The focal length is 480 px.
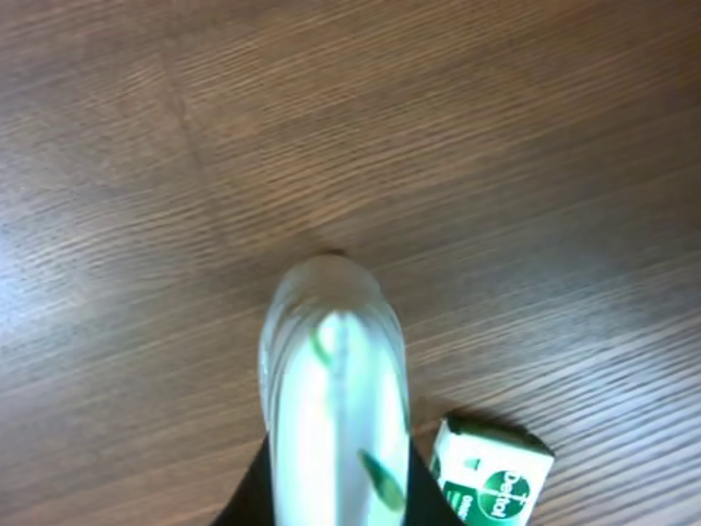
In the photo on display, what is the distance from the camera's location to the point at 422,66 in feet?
0.75

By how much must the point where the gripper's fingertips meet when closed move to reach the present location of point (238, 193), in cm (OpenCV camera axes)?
(-5.4, -6.8, 13.6)

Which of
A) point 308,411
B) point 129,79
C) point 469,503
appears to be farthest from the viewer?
point 469,503

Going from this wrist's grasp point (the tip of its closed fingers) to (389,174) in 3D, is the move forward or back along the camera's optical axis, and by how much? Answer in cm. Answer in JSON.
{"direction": "forward", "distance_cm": 14.0}

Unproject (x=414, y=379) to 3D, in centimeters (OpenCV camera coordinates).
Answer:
(3.4, 6.2, 25.2)

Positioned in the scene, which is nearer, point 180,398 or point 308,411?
point 308,411

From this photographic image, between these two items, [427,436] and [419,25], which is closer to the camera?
[419,25]

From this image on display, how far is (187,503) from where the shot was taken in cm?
25.3

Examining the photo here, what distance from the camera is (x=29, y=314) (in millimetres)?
232

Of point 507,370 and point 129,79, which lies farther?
point 507,370

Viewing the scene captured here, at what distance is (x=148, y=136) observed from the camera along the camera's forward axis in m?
0.22

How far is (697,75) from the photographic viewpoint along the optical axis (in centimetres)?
23.8

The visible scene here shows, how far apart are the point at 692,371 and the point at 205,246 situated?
0.902 feet

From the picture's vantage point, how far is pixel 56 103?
218 millimetres

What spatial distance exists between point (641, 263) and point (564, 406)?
3.47 inches

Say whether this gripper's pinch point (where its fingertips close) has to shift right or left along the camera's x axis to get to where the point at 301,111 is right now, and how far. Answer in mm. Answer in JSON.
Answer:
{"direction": "left", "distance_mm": 24}

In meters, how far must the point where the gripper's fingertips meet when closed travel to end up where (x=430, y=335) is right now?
0.16

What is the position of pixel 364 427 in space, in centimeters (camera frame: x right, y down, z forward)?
(0.2, 2.3, 6.5)

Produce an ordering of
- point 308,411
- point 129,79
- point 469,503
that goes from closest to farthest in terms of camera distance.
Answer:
1. point 308,411
2. point 129,79
3. point 469,503

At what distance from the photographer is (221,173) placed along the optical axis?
228 mm

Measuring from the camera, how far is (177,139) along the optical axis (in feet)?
0.74

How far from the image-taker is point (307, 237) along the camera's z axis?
0.24 m

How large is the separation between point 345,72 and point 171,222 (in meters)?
0.11

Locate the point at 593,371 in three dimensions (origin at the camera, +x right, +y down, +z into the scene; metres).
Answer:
(0.134, 0.060, 0.259)

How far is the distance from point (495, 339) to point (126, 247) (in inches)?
7.63

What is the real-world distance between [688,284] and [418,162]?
0.538 ft

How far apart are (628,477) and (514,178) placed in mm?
186
